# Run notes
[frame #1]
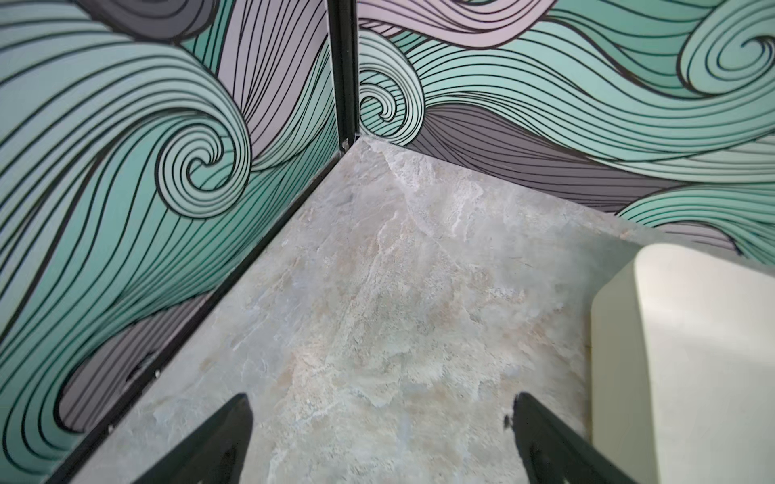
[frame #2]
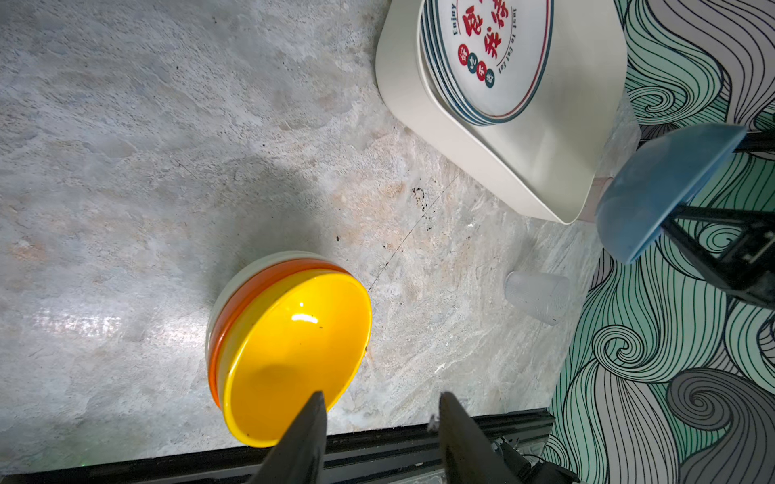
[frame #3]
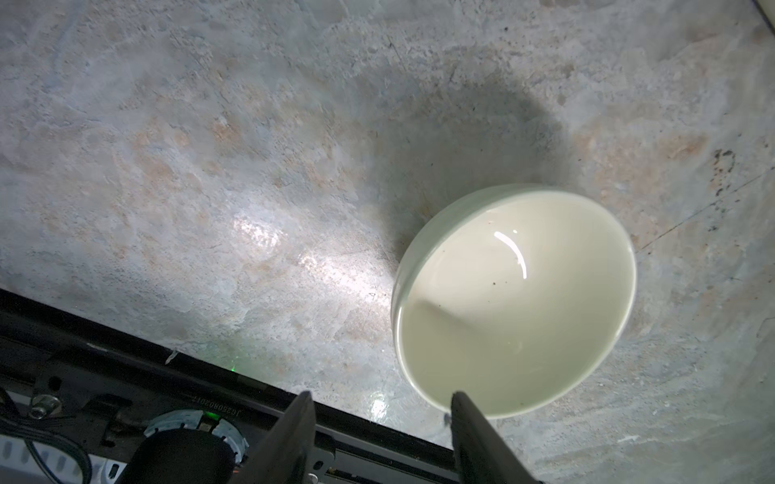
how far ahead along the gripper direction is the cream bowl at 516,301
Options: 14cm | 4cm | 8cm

8cm

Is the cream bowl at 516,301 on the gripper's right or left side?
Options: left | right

right

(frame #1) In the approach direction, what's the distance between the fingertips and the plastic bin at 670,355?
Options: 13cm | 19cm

13cm

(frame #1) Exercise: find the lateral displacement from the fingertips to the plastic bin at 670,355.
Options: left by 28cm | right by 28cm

right by 28cm

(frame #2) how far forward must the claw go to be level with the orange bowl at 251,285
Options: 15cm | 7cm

7cm

